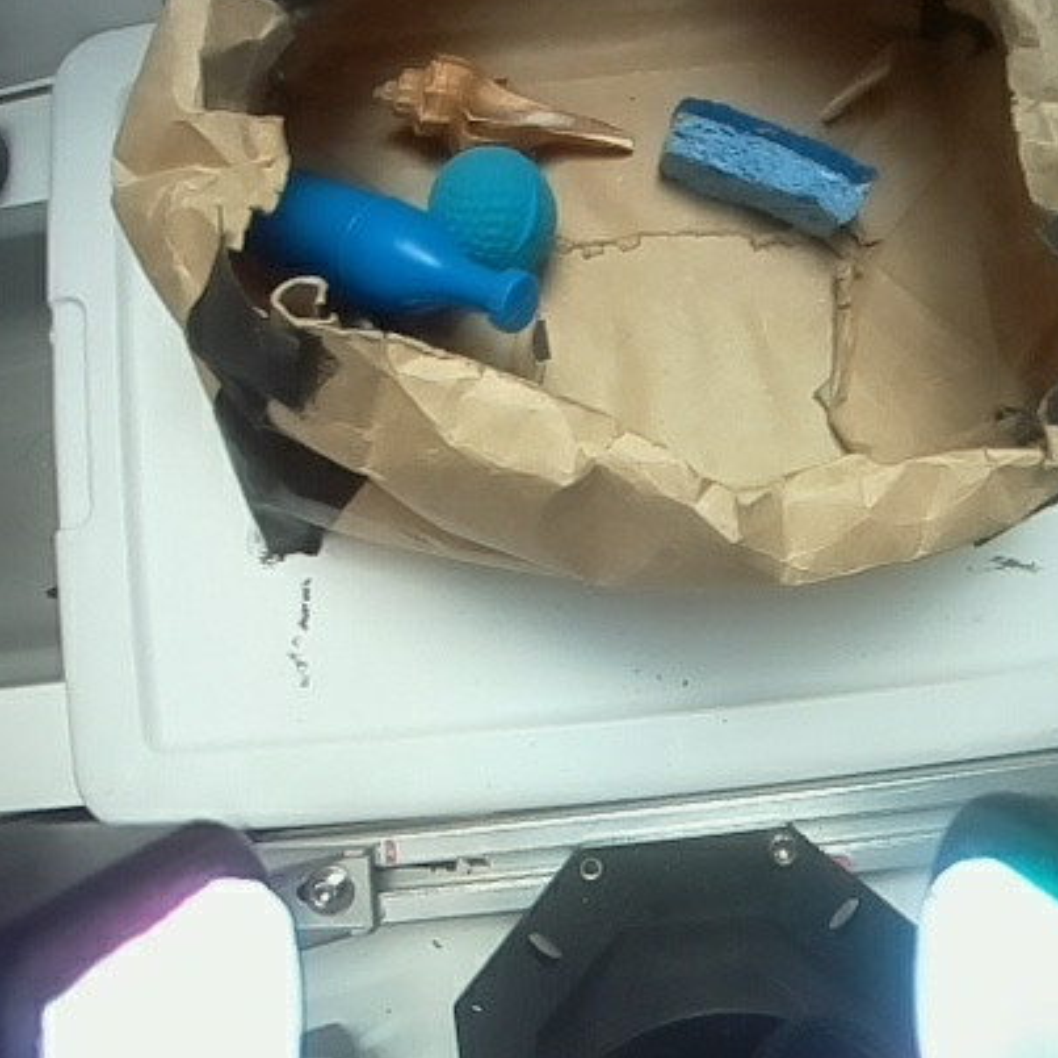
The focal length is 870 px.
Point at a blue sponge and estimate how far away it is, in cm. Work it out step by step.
Position in the image: (765, 164)
Opposite edges: (668, 134), (861, 203)
Size in the image = sqrt((861 - 668)**2 + (203 - 134)**2) = 205 px
Physical size ~ 6.8 cm
Depth = focal length * physical size / size in the image = 870 * 6.8 / 205 = 28.9 cm
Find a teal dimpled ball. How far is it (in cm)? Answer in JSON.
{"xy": [489, 200], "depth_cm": 27.2}
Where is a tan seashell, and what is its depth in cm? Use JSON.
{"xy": [489, 106], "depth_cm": 29.0}
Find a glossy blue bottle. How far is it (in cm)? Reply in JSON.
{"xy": [389, 253], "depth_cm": 25.7}
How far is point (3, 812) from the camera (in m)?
0.317
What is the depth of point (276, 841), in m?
0.300
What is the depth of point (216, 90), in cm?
19.1
